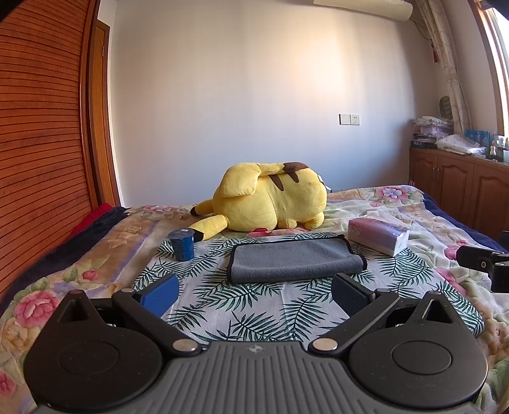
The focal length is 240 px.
the leaf-print cloth/the wooden door farther from lens: the wooden door
the blue cup actual length: 8.1 centimeters
which farther the grey towel or the yellow plush toy: the yellow plush toy
nearer item, the tissue pack vs the socket plate: the tissue pack
